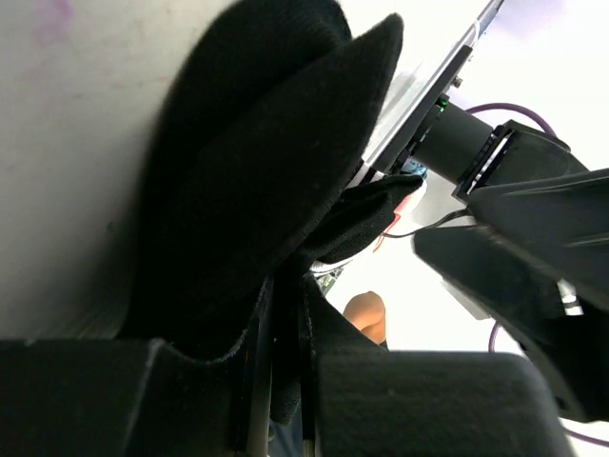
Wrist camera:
Query: How far away does the spot at pixel 194,95 sit from the point where this was shot in cm? Leave out the unit.
Result: 7.6
Query: Compute the depth of the black fabric at 258,171 in camera coordinates. (Unit: cm) Leave out the unit.
Result: 8.3
Query: Along the viewing direction, how far away is the spot at pixel 174,278 in cm? Leave out the unit.
Result: 8.8
Query: How far apart, point to point, are the black fabric at 258,171 and the spot at pixel 365,99 in cm? Leave out the unit.
Result: 2.8
Query: Looking at this photo, is the spot at pixel 588,418 or the spot at pixel 245,232 farther from where the picture was taken?
Result: spot at pixel 588,418
Query: Farther one, the spot at pixel 508,231 or the spot at pixel 214,103?
Result: spot at pixel 508,231
Query: i need the depth for the spot at pixel 365,99
(Unit: cm) Leave out the unit.
Result: 7.9
Query: I need the actual distance from the spot at pixel 214,103 to the spot at pixel 174,278, not the on-screen one. (Unit: cm) Leave out the unit.
Result: 4.1
